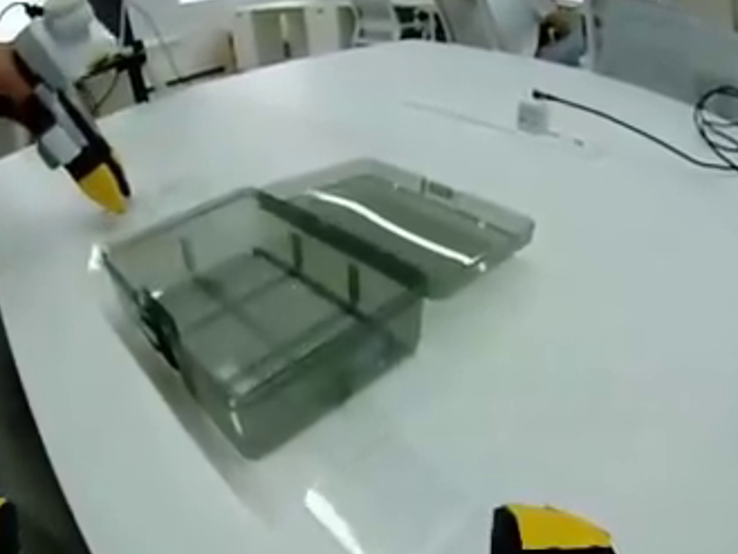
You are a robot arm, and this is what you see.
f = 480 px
Which one's nearer, point [476, 10] or point [207, 115]?

point [207, 115]

Please report how much more distance separates the camera from point [333, 34] than from point [539, 227]. I need it in centimeters.

334.1

If I'm looking through this camera, how far away is point [102, 211], in centimeters?

41.5

Point [427, 364] or point [191, 63], farther from camera?

point [191, 63]

